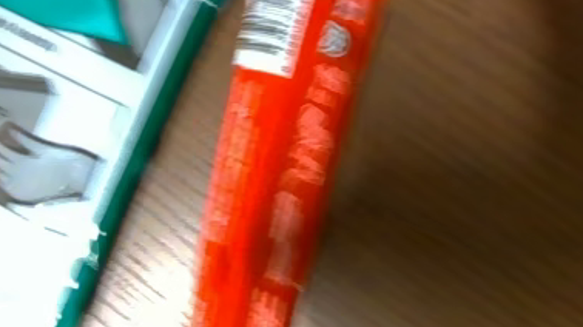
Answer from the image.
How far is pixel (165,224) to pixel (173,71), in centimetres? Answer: 4.1cm
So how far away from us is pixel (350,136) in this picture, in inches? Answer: 5.2in
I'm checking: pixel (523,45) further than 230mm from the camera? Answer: no
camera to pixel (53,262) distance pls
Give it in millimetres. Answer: 132mm
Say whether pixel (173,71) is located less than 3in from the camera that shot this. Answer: no
